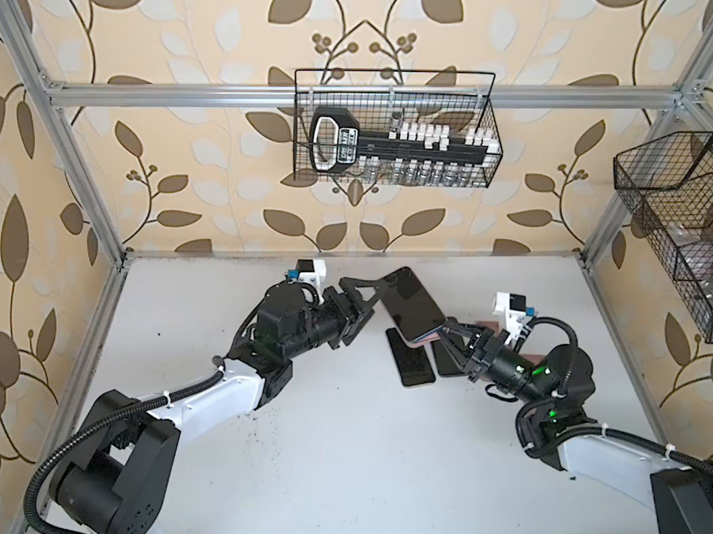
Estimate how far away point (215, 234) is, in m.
1.221
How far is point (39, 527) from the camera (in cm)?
44.9
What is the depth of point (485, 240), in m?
1.225
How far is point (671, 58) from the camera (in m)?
0.888
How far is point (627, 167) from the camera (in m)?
0.863
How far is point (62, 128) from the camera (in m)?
0.985
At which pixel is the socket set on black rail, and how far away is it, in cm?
(410, 149), 83.8 cm
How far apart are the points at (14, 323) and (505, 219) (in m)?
1.048
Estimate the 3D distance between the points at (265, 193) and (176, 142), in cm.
21.5
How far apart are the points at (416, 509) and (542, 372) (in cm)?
35.1
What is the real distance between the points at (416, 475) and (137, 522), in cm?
54.2
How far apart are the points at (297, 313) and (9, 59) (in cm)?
70.9
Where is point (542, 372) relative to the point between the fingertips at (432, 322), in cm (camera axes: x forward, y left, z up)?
-13.2, -11.3, -6.0
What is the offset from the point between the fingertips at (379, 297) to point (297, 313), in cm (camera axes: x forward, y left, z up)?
-14.5, 12.7, -2.3
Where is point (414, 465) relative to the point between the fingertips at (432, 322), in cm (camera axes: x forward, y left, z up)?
11.6, 0.9, -26.2
